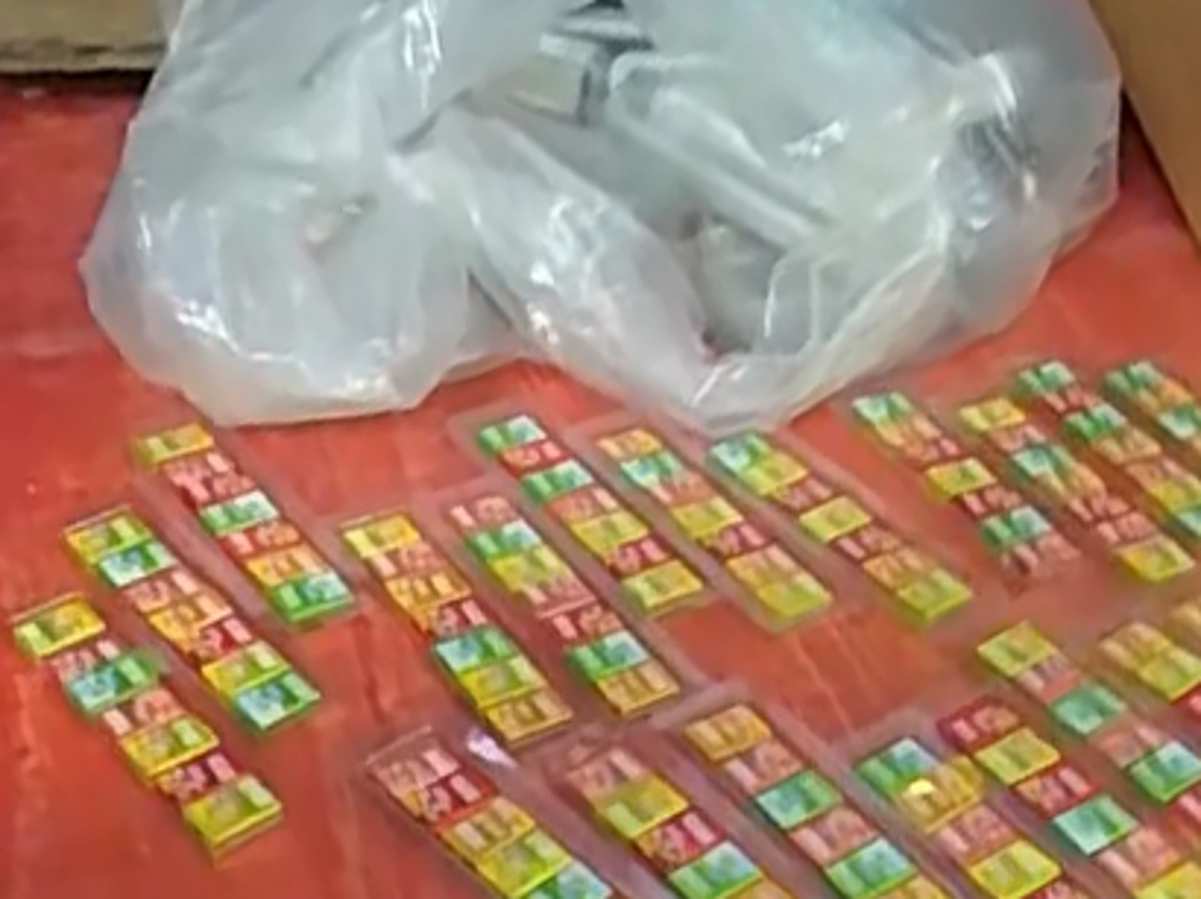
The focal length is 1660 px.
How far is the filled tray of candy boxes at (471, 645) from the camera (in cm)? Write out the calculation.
Endpoints: (364, 517), (545, 737)
True span ≈ 9.7 cm
Apparent span = √((545 - 364)² + (737 - 517)²) = 285 px
Distance from the camera = focal length × true span / apparent span = 1660 × 9.7 / 285 = 56.5 cm
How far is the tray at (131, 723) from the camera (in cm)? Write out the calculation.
Endpoints: (40, 605), (256, 835)
True span ≈ 9.9 cm
Apparent span = √((256 - 40)² + (835 - 605)²) = 316 px
Distance from the camera = focal length × true span / apparent span = 1660 × 9.9 / 316 = 52.0 cm
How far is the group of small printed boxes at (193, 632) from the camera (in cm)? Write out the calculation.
Endpoints: (89, 517), (296, 721)
True span ≈ 9.8 cm
Apparent span = √((296 - 89)² + (721 - 517)²) = 291 px
Distance from the camera = focal length × true span / apparent span = 1660 × 9.8 / 291 = 55.9 cm
